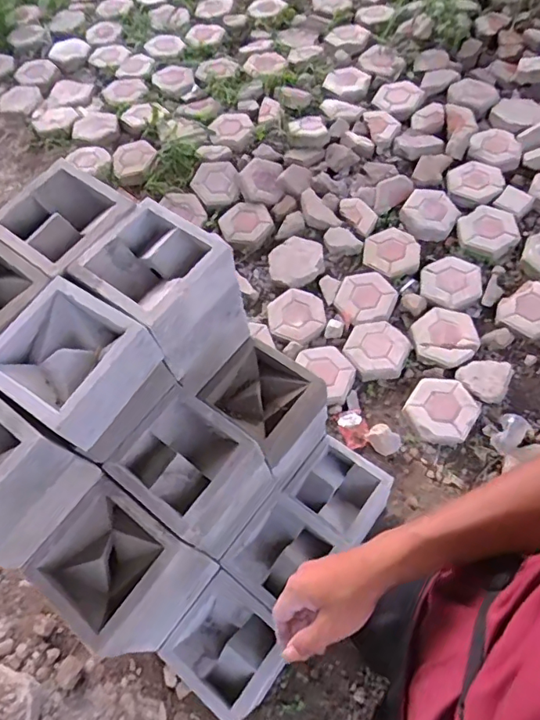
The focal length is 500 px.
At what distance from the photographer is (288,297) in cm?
176.1

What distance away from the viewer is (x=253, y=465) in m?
0.906

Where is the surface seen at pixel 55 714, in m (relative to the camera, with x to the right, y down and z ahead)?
(-0.558, 0.924, 1.303)

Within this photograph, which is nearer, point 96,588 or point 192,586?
point 96,588

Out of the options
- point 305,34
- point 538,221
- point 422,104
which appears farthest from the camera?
point 305,34

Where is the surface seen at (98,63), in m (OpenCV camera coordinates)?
(-0.827, -1.427, 2.406)

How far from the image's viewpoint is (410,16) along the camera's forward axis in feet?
7.622

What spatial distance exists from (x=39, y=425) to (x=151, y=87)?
6.751 feet

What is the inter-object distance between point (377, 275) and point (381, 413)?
0.513 m

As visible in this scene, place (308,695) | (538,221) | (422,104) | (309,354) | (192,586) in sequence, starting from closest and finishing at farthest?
(192,586)
(308,695)
(309,354)
(538,221)
(422,104)

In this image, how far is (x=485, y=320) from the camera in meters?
1.690

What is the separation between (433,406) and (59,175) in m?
1.185

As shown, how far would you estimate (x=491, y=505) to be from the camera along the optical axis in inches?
16.65

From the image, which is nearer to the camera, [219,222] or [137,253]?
[137,253]

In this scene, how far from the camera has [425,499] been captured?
1462 millimetres

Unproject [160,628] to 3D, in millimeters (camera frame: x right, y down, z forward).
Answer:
(-214, 521, 970)

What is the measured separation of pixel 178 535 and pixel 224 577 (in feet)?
0.961

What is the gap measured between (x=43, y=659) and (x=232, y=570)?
756 mm

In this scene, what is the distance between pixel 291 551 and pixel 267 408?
310 mm

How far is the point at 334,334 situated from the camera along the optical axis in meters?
1.729

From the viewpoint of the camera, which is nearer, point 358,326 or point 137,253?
point 137,253

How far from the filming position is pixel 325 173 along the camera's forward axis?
78.58 inches

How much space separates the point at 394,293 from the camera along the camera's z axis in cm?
175.8
